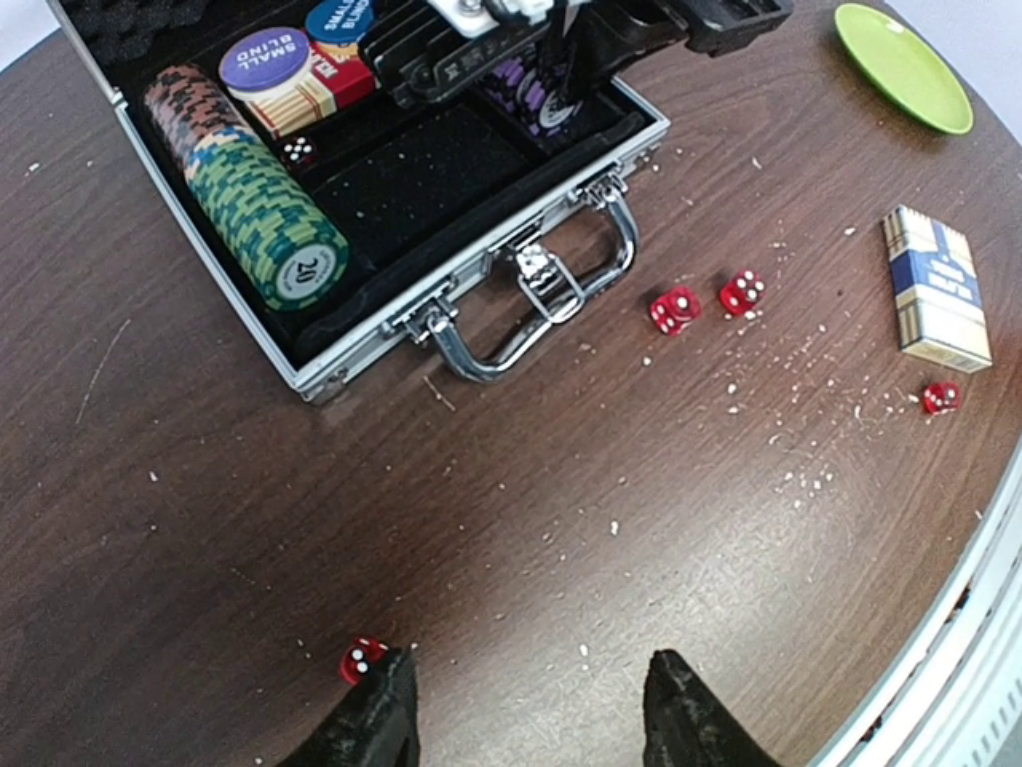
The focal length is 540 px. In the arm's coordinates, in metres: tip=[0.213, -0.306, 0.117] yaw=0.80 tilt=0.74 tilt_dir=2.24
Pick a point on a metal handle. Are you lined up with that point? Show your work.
Metal handle: at (554, 310)
Where the gripper would land, going straight down: (495, 620)
Offset right in the picture ≈ 0.021 m
Offset up in the picture ≈ 0.121 m
Picture right, in the arm's axes = (cos(yaw), sin(yaw)) = (cos(0.80), sin(0.80)) = (0.697, 0.717)
Picture up, in the arm's axes = (-sin(yaw), cos(yaw)) = (-0.717, 0.697)
Move = offset right · picture right + offset up · picture up = 0.021 · (0.697, 0.717) + 0.121 · (-0.717, 0.697) = (-0.072, 0.099) m
Target = tip + move = (0.213, -0.306) + (-0.072, 0.099) = (0.141, -0.207) m
Distance to move = √((-0.072)² + 0.099²) = 0.122 m
Lined up (within 0.02 m)? 0.122 ≥ 0.02, so no
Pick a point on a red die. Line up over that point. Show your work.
Red die: at (743, 291)
Where the gripper would land, going straight down: (495, 620)
Offset right in the picture ≈ 0.107 m
Offset up in the picture ≈ 0.138 m
Picture right, in the arm's axes = (cos(yaw), sin(yaw)) = (cos(0.80), sin(0.80)) = (0.697, 0.717)
Picture up, in the arm's axes = (-sin(yaw), cos(yaw)) = (-0.717, 0.697)
Move = offset right · picture right + offset up · picture up = 0.107 · (0.697, 0.717) + 0.138 · (-0.717, 0.697) = (-0.024, 0.173) m
Target = tip + move = (0.213, -0.306) + (-0.024, 0.173) = (0.189, -0.133) m
Distance to move = √((-0.024)² + 0.173²) = 0.175 m
Lined up to begin with (within 0.02 m)? 0.175 ≥ 0.02, so no
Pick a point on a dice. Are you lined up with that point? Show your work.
Dice: at (676, 307)
Where the gripper would land, going straight down: (495, 620)
Offset right in the picture ≈ 0.073 m
Offset up in the picture ≈ 0.127 m
Picture right, in the arm's axes = (cos(yaw), sin(yaw)) = (cos(0.80), sin(0.80)) = (0.697, 0.717)
Picture up, in the arm's axes = (-sin(yaw), cos(yaw)) = (-0.717, 0.697)
Move = offset right · picture right + offset up · picture up = 0.073 · (0.697, 0.717) + 0.127 · (-0.717, 0.697) = (-0.040, 0.141) m
Target = tip + move = (0.213, -0.306) + (-0.040, 0.141) = (0.173, -0.165) m
Distance to move = √((-0.040)² + 0.141²) = 0.147 m
Lined up (within 0.02 m)? 0.147 ≥ 0.02, so no
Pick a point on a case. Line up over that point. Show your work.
Case: at (444, 195)
Where the gripper would land, going straight down: (495, 620)
Offset right in the picture ≈ -0.028 m
Offset up in the picture ≈ 0.181 m
Picture right, in the arm's axes = (cos(yaw), sin(yaw)) = (cos(0.80), sin(0.80)) = (0.697, 0.717)
Picture up, in the arm's axes = (-sin(yaw), cos(yaw)) = (-0.717, 0.697)
Move = offset right · picture right + offset up · picture up = -0.028 · (0.697, 0.717) + 0.181 · (-0.717, 0.697) = (-0.149, 0.106) m
Target = tip + move = (0.213, -0.306) + (-0.149, 0.106) = (0.064, -0.200) m
Distance to move = √((-0.149)² + 0.106²) = 0.183 m
Lined up to begin with (within 0.02 m)? 0.183 ≥ 0.02, so no
